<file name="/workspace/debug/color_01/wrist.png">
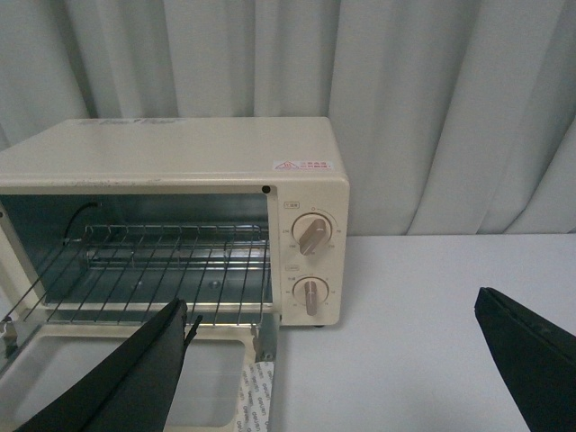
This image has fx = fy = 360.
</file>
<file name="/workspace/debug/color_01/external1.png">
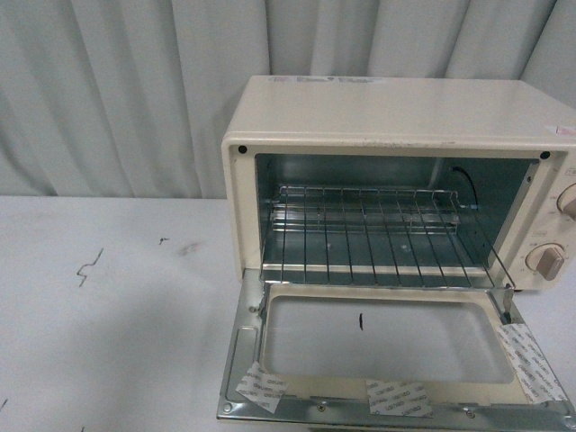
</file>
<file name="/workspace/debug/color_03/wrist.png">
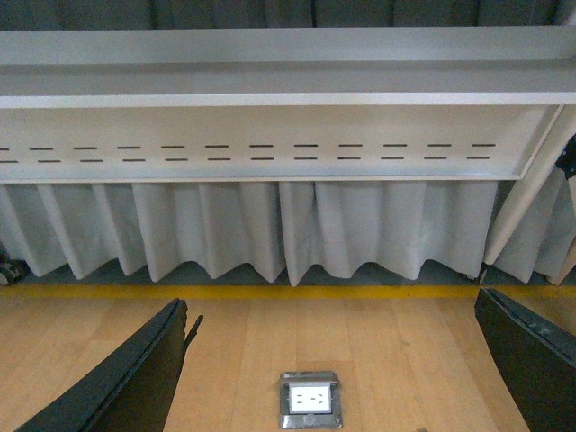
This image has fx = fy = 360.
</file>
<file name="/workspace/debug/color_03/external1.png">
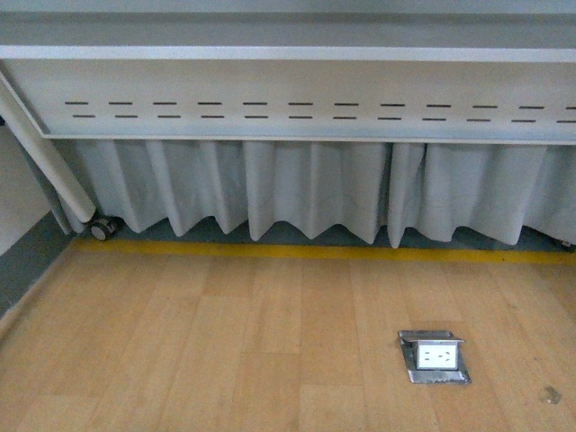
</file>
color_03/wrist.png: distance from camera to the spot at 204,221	0.86 m
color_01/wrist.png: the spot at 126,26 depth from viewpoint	0.42 m
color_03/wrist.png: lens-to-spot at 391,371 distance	0.75 m
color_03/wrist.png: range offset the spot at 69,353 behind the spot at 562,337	0.72 m
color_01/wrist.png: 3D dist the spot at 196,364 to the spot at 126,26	0.40 m
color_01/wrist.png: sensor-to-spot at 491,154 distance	0.49 m
